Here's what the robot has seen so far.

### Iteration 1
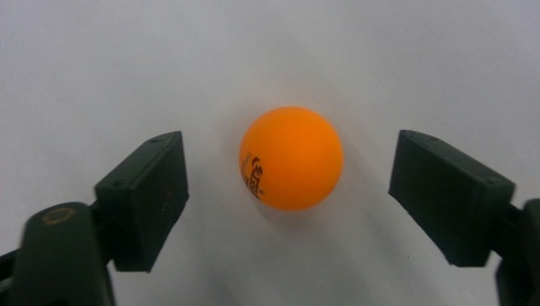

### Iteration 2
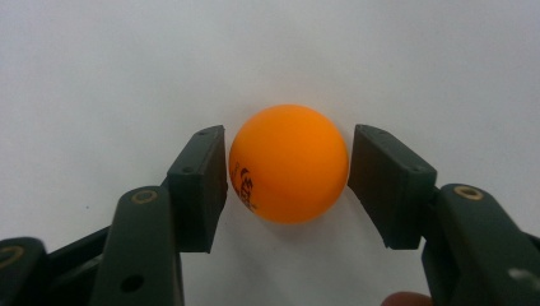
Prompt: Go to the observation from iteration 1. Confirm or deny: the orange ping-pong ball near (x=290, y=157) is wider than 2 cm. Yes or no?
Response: Yes

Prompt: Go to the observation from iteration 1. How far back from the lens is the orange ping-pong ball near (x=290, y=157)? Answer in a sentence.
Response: The orange ping-pong ball near (x=290, y=157) sits about 9.3 cm away.

